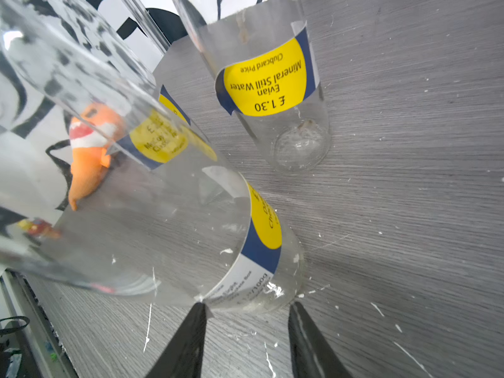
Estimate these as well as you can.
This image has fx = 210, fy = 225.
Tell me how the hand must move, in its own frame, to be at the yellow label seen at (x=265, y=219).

It needs 7mm to the right, 26mm up and 29mm forward.

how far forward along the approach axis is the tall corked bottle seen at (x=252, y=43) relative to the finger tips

Close to 72mm.

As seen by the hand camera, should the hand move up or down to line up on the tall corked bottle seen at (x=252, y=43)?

Up in the wrist-cam view.

